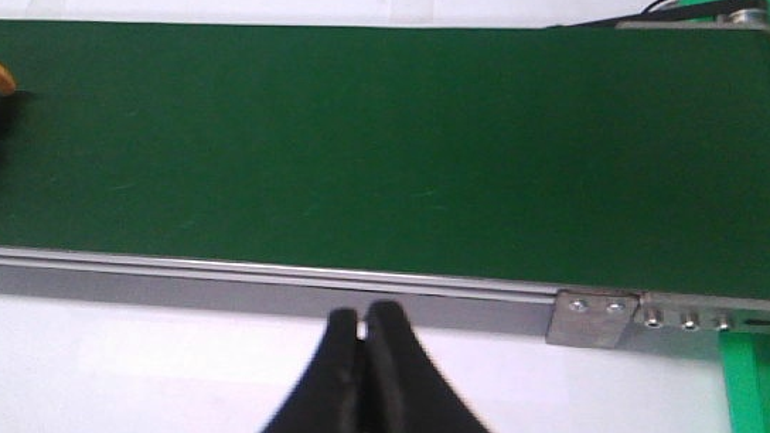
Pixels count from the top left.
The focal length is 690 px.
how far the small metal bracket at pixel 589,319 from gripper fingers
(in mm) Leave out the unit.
220
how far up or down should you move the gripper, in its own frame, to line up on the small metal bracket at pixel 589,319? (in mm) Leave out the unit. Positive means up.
-101
